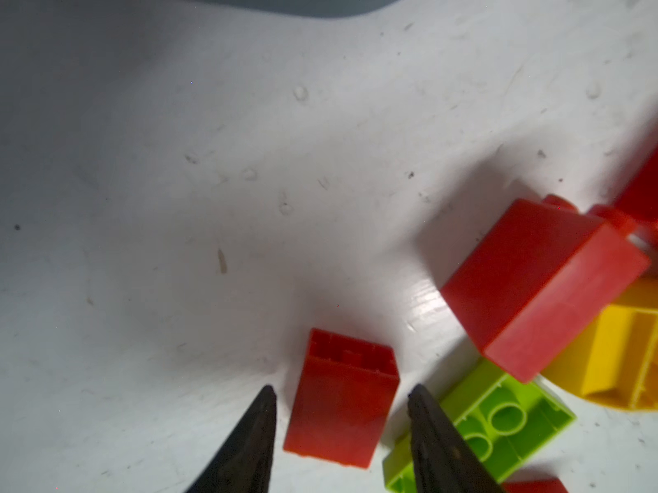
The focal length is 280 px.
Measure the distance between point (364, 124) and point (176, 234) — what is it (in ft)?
0.23

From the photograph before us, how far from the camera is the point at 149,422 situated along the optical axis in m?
0.12

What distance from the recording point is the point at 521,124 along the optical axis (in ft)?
0.26

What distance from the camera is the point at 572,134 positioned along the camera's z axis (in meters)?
0.08

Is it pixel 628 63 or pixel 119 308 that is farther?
pixel 119 308

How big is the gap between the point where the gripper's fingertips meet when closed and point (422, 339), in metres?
0.04

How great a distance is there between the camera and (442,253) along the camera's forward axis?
3.60 inches

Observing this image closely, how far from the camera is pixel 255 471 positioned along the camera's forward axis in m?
0.08

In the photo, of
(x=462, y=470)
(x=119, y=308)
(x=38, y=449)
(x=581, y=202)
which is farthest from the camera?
(x=38, y=449)

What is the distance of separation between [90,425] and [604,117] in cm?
21.2

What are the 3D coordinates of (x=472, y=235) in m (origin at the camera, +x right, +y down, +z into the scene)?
(0.047, -0.004, 0.089)

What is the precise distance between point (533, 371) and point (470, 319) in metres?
0.02

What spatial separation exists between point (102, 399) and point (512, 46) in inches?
7.23

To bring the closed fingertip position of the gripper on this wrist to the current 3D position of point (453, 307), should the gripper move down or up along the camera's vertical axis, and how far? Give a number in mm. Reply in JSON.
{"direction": "up", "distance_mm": 31}

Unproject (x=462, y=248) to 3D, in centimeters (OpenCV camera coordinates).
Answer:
(4.4, 0.0, 9.1)

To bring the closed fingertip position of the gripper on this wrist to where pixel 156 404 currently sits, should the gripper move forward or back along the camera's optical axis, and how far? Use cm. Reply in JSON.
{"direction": "forward", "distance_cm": 2.1}

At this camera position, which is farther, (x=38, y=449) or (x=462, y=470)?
(x=38, y=449)

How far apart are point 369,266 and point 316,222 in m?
0.02

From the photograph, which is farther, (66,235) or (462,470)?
(66,235)

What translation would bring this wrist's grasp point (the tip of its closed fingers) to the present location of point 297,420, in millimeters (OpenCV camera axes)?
(-14, 6, 0)

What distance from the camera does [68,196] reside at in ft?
0.31

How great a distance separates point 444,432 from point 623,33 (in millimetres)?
112

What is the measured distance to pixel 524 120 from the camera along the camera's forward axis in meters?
0.08

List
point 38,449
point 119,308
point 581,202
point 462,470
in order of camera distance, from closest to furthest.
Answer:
point 462,470
point 581,202
point 119,308
point 38,449

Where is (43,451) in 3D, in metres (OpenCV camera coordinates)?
(-0.122, 0.082, 0.126)

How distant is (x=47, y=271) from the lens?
101 mm

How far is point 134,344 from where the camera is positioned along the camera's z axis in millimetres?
108
